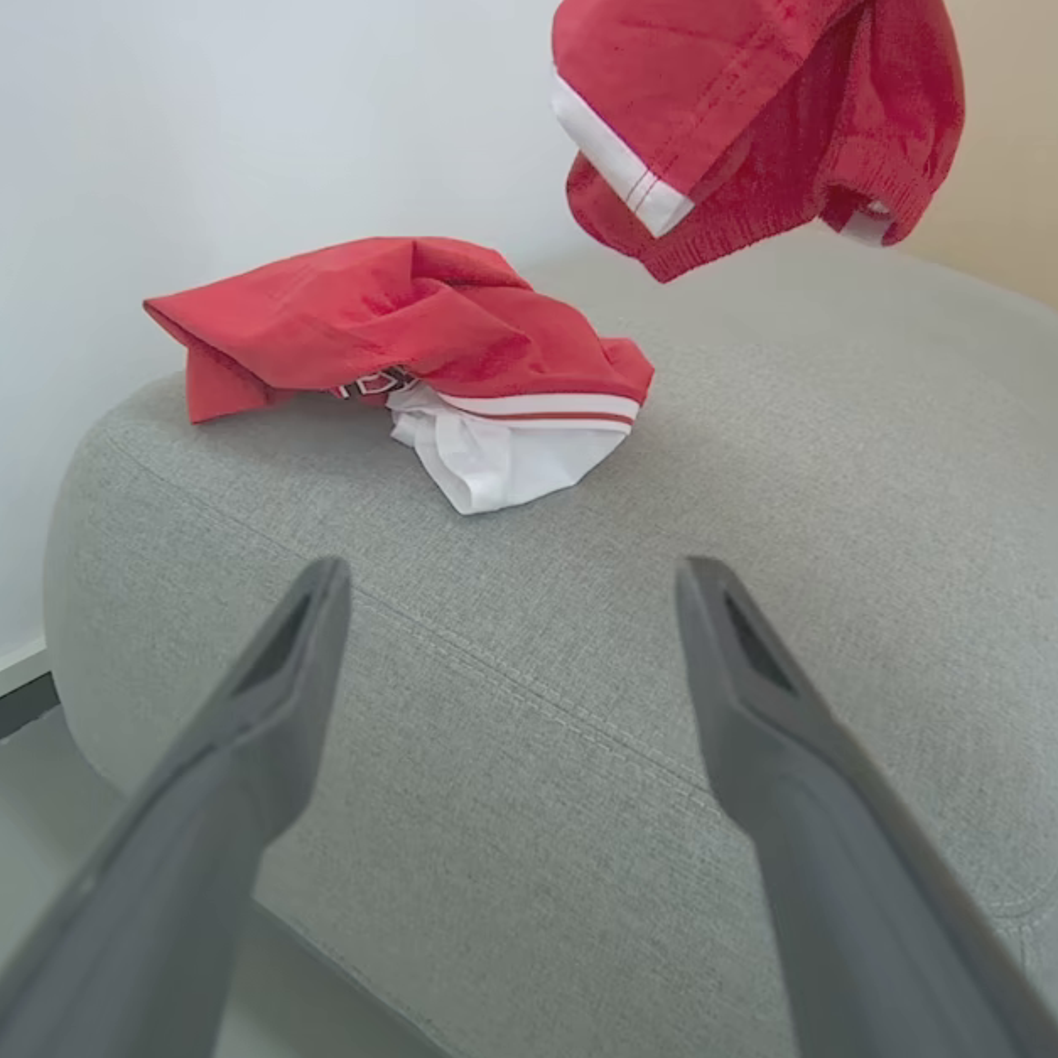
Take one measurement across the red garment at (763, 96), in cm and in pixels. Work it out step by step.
Actual size: about 13.8 cm
Endpoints: (554, 96), (960, 96)
Size in pixels = 960 - 554 = 406 px
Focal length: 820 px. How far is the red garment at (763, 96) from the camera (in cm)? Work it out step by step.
Depth = focal length * actual size / size in pixels = 820 * 13.8 / 406 = 27.9 cm
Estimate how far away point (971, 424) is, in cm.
54.3
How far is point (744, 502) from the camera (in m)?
0.415
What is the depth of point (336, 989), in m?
0.509
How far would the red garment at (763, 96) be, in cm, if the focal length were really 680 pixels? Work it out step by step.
Depth = focal length * actual size / size in pixels = 680 * 13.8 / 406 = 23.1 cm
